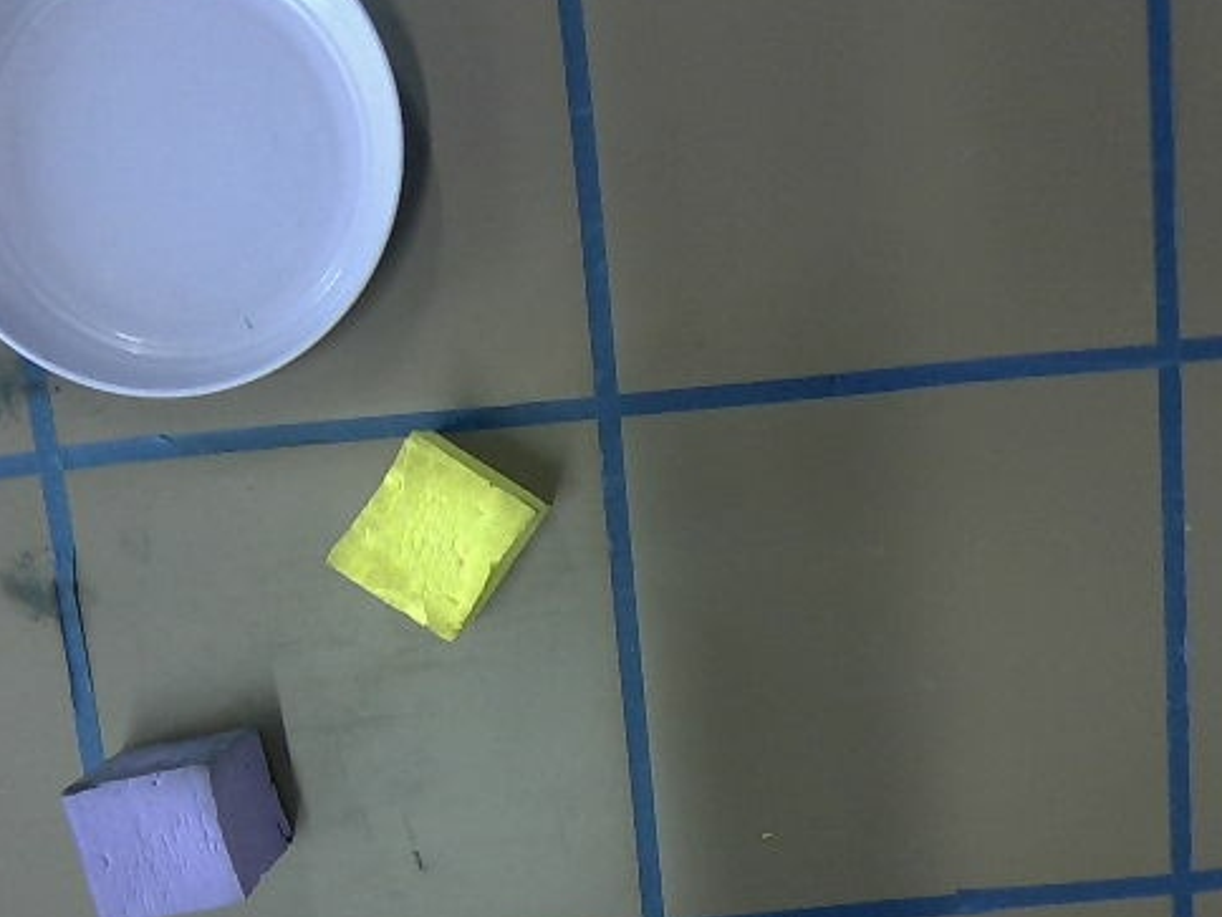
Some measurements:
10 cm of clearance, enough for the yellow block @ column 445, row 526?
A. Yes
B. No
A. Yes

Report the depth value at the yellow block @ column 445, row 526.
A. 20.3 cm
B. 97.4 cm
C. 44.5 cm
C. 44.5 cm

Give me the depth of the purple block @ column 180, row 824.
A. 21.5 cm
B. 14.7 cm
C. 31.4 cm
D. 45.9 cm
D. 45.9 cm

